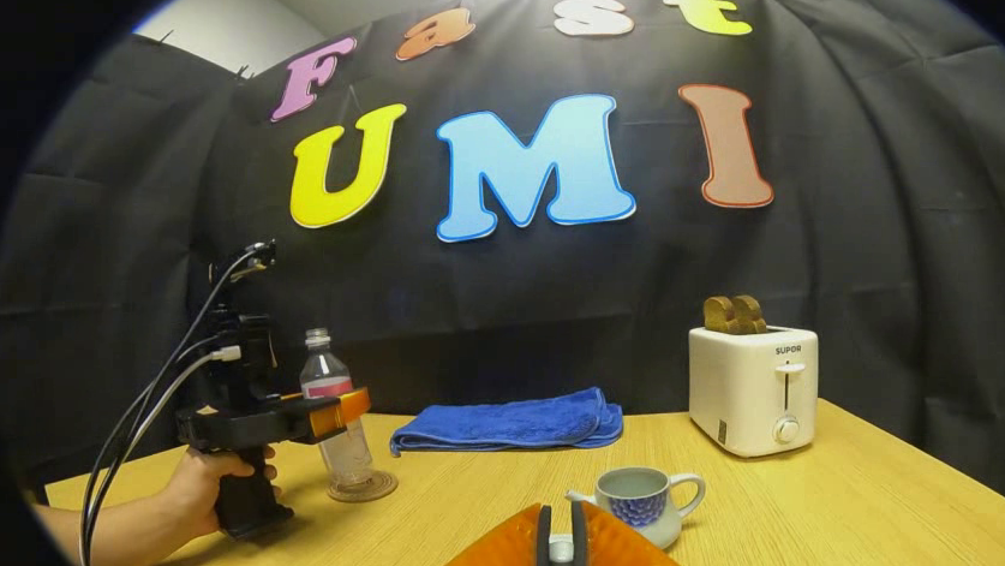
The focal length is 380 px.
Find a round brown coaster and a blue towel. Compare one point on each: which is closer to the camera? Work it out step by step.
Round brown coaster: at (376, 488), depth ≈ 39.2 cm
Blue towel: at (568, 422), depth ≈ 55.2 cm
Compare the depths: 39.2 < 55.2
Closer: round brown coaster
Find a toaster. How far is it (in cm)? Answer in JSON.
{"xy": [749, 368], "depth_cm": 38.8}
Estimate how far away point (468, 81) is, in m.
0.632
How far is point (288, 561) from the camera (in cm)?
22.3
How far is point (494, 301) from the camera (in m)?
0.649
